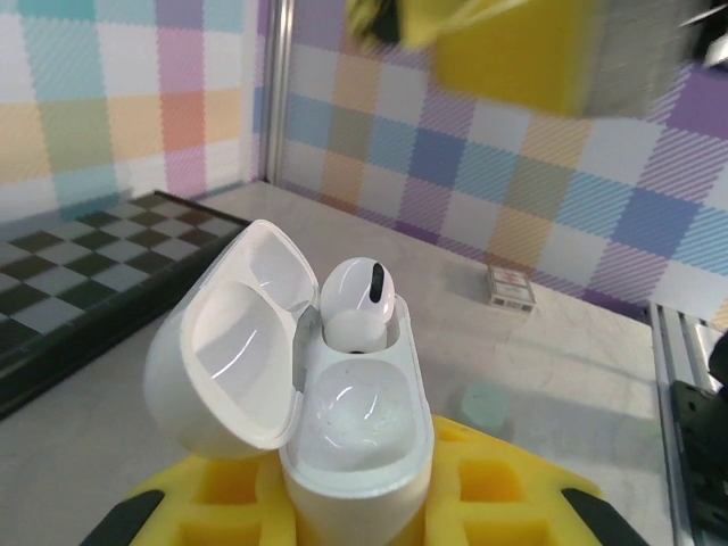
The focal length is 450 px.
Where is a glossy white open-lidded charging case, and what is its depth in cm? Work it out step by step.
Position in the image: (246, 380)
Endpoints: (183, 298), (430, 466)
Size in pixels = √((430 − 183)² + (466 − 298)²) = 299 px
Physical size ≈ 3.8 cm
Depth = focal length × physical size ÷ size in pixels = 450 × 3.8 ÷ 299 = 5.7 cm
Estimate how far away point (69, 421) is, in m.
0.348
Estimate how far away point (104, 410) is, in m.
0.363
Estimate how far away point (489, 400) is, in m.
0.410
